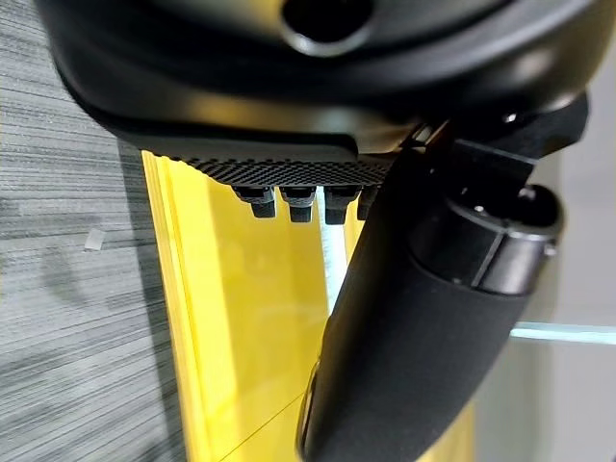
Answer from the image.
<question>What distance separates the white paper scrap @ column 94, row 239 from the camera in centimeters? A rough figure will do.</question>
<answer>It's 59 centimeters away.</answer>
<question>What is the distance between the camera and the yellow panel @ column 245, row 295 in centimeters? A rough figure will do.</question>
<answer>I'd say 66 centimeters.</answer>
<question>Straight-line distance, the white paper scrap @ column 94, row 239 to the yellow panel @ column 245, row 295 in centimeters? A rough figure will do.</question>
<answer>Best guess: 32 centimeters.</answer>
